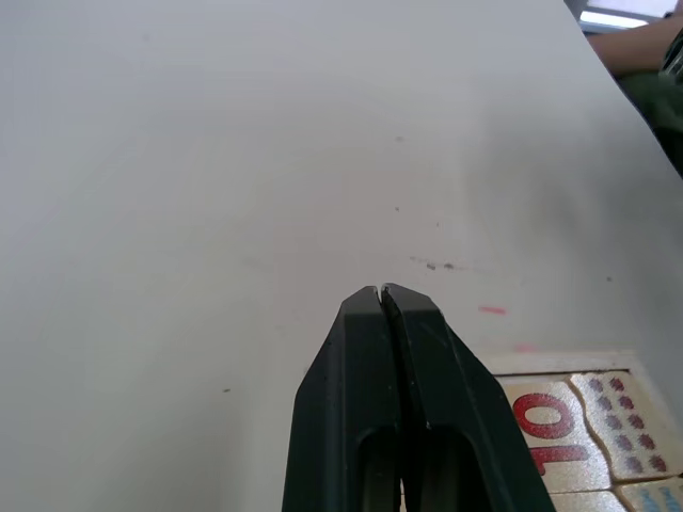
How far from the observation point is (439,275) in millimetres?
184

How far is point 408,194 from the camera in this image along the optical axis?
216mm

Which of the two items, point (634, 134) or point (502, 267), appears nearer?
point (502, 267)

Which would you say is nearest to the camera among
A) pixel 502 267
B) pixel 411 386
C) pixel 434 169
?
pixel 411 386

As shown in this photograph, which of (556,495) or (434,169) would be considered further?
(434,169)

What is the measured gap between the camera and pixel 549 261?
0.195 m

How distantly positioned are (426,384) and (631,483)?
0.374ft

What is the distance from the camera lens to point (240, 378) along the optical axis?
146mm

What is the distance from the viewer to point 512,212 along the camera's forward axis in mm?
214

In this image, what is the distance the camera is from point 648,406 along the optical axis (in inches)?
5.83

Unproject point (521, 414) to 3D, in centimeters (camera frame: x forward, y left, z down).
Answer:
(14.0, -6.0, 5.3)

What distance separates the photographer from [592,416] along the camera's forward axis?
142mm

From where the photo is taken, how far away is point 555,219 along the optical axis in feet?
0.701

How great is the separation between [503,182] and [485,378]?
18.6cm

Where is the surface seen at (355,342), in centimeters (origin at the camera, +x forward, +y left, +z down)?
(6.9, -0.2, 1.4)

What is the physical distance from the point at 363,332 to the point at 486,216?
0.159 meters

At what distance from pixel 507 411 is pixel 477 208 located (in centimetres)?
16.6

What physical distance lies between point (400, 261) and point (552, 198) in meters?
0.100

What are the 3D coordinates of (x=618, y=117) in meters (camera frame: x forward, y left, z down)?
(0.290, -0.193, -0.097)

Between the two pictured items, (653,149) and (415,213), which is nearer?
(415,213)

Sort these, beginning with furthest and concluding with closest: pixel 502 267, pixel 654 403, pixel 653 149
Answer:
pixel 653 149 → pixel 502 267 → pixel 654 403

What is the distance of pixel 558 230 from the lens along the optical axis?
20.9 centimetres

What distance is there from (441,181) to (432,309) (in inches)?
6.25
